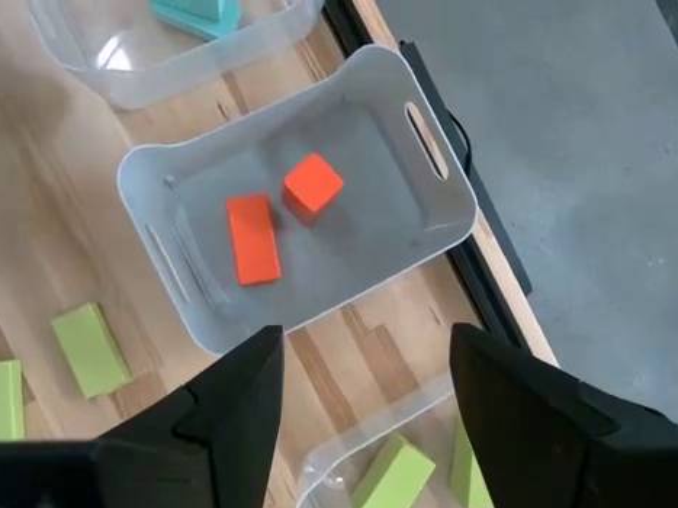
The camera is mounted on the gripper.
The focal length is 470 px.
If the red-orange cube at (x=314, y=183) were picked up and set down at the lime green bar at (x=82, y=331), it would have traveled across the image to the left.
For the orange bar at (x=247, y=208) to end up where the red-orange cube at (x=314, y=183) is, the camera-frame move is 5 cm to the right, 1 cm up and 3 cm back.
Sliding the red-orange cube at (x=314, y=183) over to the lime green bar at (x=82, y=331) would move it in the image in this vertical direction: down.
